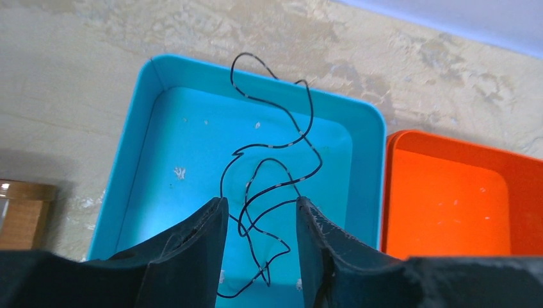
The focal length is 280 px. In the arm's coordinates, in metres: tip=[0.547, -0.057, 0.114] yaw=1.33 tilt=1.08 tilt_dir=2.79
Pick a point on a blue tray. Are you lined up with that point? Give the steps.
Blue tray: at (193, 120)
Going straight down, the gripper lands at: (243, 210)
Offset right in the image ≈ -0.046 m
Offset up in the image ≈ 0.075 m
Image right, in the arm's axes = (cos(yaw), sin(yaw)) = (cos(1.33), sin(1.33)) = (0.238, 0.971)
Image up, in the arm's axes = (-sin(yaw), cos(yaw)) = (-0.971, 0.238)
Move = offset right × image right + offset up × image up = -0.046 × (0.238, 0.971) + 0.075 × (-0.971, 0.238) = (-0.084, -0.027) m
Goal = tip + move = (0.547, -0.057) + (-0.084, -0.027) = (0.463, -0.084) m
Length of the move = √((-0.084)² + (-0.027)²) = 0.088 m
Lined up (within 0.02 m)? 0.088 ≥ 0.02, so no
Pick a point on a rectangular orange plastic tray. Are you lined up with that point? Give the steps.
Rectangular orange plastic tray: at (462, 210)
Going straight down, the gripper lands at: (243, 210)
Offset right in the image ≈ 0.225 m
Offset up in the image ≈ 0.004 m
Image right, in the arm's axes = (cos(yaw), sin(yaw)) = (cos(1.33), sin(1.33)) = (0.238, 0.971)
Image up, in the arm's axes = (-sin(yaw), cos(yaw)) = (-0.971, 0.238)
Move = offset right × image right + offset up × image up = 0.225 × (0.238, 0.971) + 0.004 × (-0.971, 0.238) = (0.050, 0.219) m
Goal = tip + move = (0.547, -0.057) + (0.050, 0.219) = (0.597, 0.162) m
Length of the move = √(0.050² + 0.219²) = 0.225 m
Lined up (within 0.02 m)? 0.225 ≥ 0.02, so no
